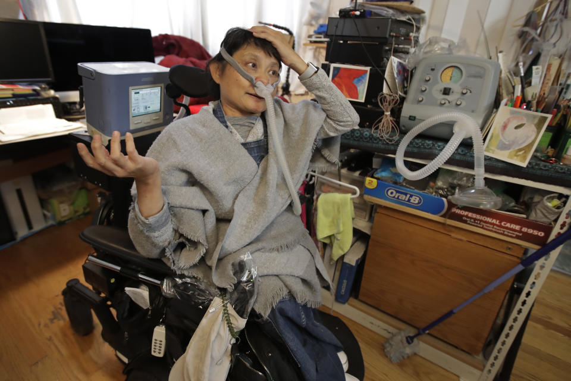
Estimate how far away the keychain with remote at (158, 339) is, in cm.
85.3
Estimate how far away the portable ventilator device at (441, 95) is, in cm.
107.9
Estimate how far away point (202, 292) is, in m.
0.827
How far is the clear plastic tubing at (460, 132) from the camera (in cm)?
98.8
